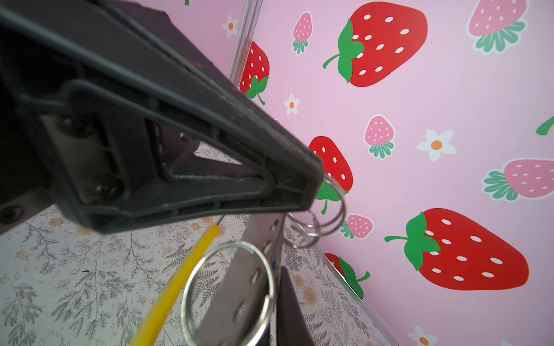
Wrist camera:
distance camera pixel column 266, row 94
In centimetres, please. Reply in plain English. Around 70.2 cm.
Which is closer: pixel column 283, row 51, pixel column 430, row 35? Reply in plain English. Pixel column 430, row 35, by the look of it.
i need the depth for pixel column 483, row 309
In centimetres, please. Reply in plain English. Maybe 39.6 cm.
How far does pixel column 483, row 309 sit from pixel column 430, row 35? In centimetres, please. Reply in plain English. I get 53.4 cm.
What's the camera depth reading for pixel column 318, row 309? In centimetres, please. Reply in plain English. Its depth is about 48.0 cm.
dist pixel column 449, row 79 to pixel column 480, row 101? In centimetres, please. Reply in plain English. roughly 6.4 cm
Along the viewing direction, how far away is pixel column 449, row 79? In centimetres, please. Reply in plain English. Pixel column 449, row 79 sits about 38.0 cm away.
